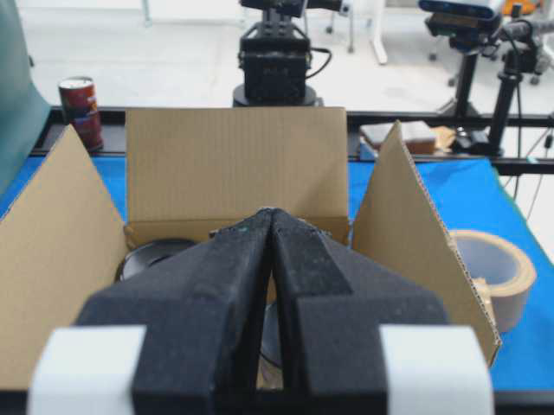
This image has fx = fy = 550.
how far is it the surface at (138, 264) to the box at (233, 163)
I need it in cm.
11.2 cm

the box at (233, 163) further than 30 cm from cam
yes

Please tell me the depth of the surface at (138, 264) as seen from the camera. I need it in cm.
44.3 cm

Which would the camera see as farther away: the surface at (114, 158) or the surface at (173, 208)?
the surface at (114, 158)

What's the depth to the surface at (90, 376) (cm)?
6.3 cm

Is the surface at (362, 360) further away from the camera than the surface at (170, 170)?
no

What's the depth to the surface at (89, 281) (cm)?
39.8 cm

